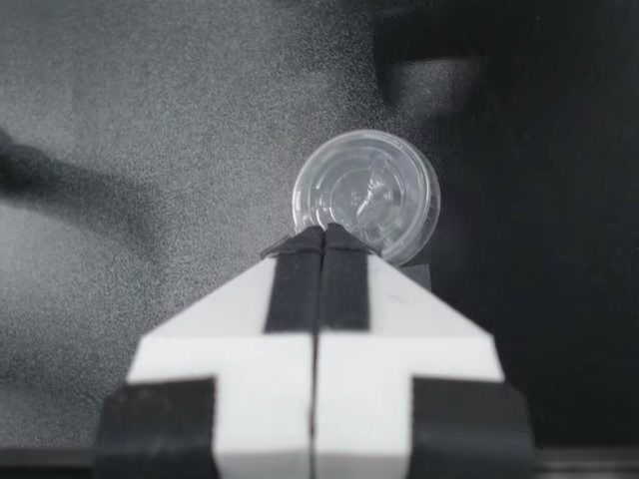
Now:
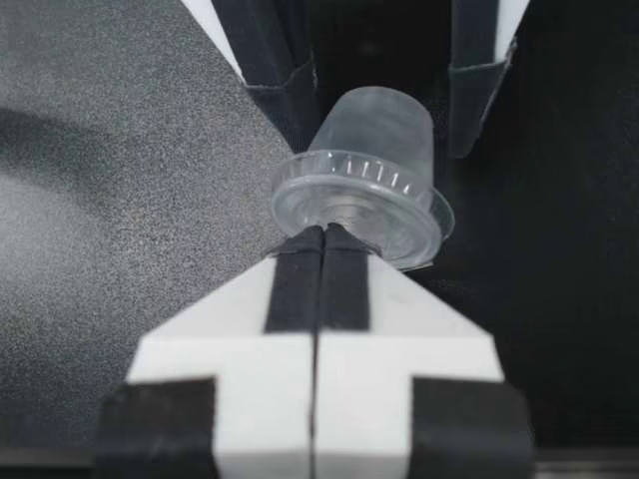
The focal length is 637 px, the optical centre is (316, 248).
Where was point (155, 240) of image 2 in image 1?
[198, 284]
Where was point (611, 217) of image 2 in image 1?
[578, 278]
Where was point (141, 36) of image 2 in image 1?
[190, 109]
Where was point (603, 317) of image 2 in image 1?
[571, 360]
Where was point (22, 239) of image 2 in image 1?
[80, 277]
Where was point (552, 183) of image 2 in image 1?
[532, 249]
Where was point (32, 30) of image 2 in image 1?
[93, 98]
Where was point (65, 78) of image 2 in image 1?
[122, 141]
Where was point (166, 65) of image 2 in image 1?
[211, 135]
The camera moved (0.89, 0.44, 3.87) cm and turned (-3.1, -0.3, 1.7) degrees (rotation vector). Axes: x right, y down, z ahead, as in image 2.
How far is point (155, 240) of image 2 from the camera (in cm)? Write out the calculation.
Same point in image 1: (198, 284)
Lens distortion: small
Without the rotation = (198, 284) rotated by (3.1, 0.3, -1.7) degrees = (202, 253)
Shift in x = 202 - 155 = 47 px
Pixels from centre = 202 - 316 = -114 px
Depth = (focal length * move right - pixels from centre * move ahead) / shift = (637 * 0.89 - (-114) * 3.87) / 47 = (566.93 - (-441.18)) / 47 = 1008.11 / 47 = 21.4 cm
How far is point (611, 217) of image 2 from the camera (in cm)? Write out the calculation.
Same point in image 1: (578, 278)
Lens distortion: small
Without the rotation = (578, 278) rotated by (3.1, 0.3, -1.7) degrees = (582, 236)
Shift in x = 582 - 611 = -29 px
Pixels from centre = 582 - 316 = 266 px
Depth = (focal length * move right - pixels from centre * move ahead) / shift = (637 * 0.89 - 266 * 3.87) / (-29) = (566.93 - 1029.42) / (-29) = -462.49 / (-29) = 15.9 cm
